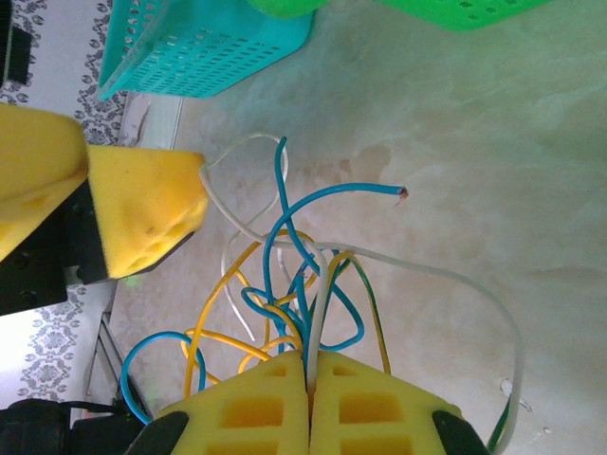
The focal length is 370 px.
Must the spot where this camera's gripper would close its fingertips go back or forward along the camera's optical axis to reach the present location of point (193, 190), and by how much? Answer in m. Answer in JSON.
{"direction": "forward", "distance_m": 0.045}

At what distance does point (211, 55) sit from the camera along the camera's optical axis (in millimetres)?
282

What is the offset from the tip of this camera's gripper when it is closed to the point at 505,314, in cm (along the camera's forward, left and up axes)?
(4.4, -7.4, 0.5)

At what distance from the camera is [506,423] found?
0.132 meters

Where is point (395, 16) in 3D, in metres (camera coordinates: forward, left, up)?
(0.210, -0.052, 0.122)

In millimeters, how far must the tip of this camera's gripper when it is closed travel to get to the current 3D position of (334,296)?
123

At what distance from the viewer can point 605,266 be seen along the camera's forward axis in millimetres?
119

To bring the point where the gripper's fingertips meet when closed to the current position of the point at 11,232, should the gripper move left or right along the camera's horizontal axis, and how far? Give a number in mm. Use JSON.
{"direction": "left", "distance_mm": 72}

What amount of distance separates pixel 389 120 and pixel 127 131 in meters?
0.472

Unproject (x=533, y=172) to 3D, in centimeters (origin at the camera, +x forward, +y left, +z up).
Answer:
(14.0, -8.7, 2.3)

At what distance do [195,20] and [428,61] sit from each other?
0.138 metres

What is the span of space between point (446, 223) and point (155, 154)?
0.125 m

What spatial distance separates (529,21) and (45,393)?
0.819 metres

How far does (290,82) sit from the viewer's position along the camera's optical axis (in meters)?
0.288

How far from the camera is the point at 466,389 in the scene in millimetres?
147

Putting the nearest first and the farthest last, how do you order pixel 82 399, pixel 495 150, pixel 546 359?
pixel 546 359 → pixel 495 150 → pixel 82 399

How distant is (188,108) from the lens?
1.539ft

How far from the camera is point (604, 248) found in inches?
4.72

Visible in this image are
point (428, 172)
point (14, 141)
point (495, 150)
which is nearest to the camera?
point (14, 141)

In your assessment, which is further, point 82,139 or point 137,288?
point 137,288

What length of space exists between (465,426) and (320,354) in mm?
35

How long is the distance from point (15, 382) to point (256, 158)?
61.7 cm

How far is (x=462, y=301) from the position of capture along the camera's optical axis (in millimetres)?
154

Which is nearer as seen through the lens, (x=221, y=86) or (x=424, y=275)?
(x=424, y=275)

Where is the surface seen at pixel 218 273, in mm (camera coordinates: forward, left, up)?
(333, 76, -37)

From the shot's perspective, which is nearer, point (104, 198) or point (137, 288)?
point (104, 198)

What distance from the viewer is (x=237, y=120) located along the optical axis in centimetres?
35.2
